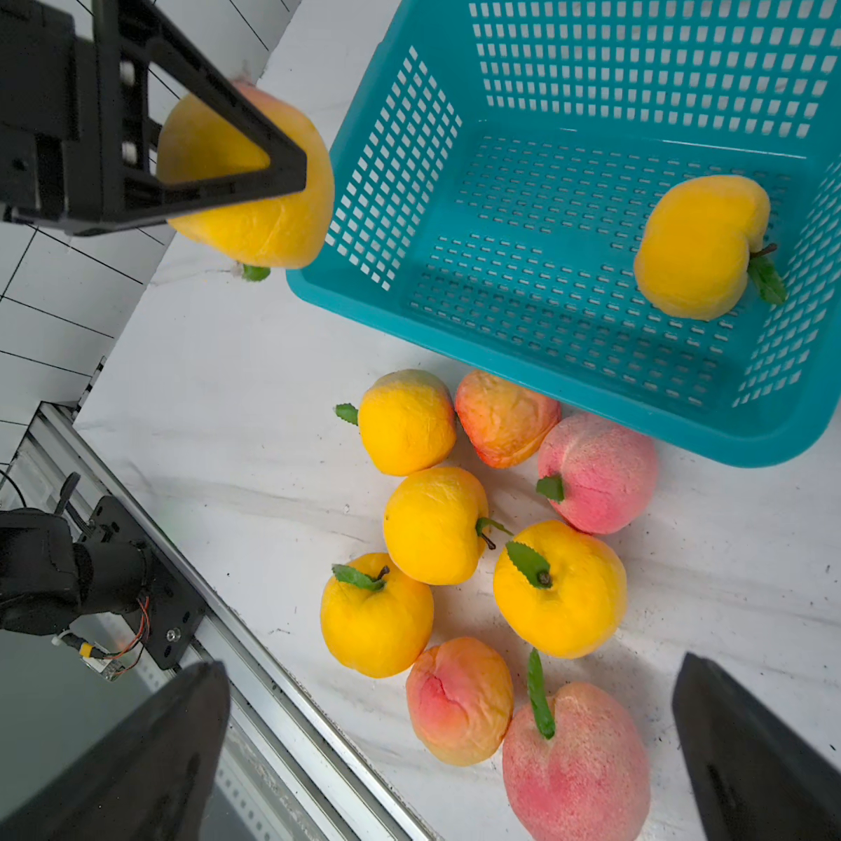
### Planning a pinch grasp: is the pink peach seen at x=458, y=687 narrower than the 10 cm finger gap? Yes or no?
yes

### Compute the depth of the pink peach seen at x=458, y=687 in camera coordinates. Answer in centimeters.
Roughly 28.4 cm.

